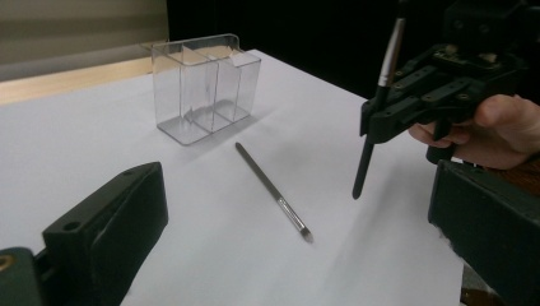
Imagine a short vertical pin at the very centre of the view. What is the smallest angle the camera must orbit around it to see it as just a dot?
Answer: around 53°
